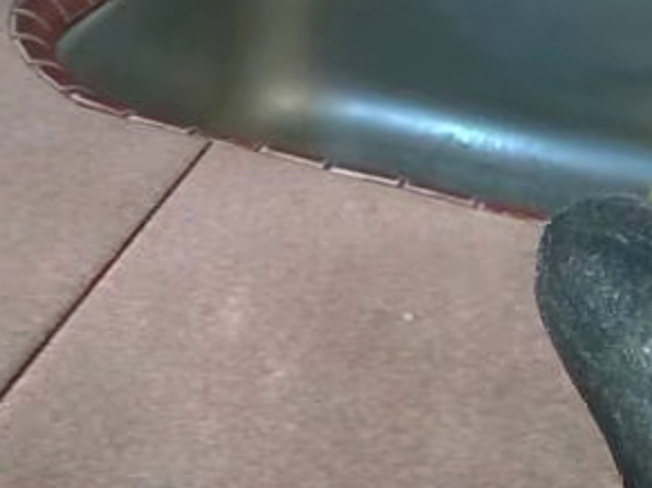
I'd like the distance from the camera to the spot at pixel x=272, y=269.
around 20.8 cm

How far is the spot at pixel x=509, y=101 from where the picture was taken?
around 55.6 cm

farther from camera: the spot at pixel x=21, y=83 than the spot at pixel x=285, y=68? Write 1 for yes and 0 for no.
0

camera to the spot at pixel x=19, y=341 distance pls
around 18.1 cm

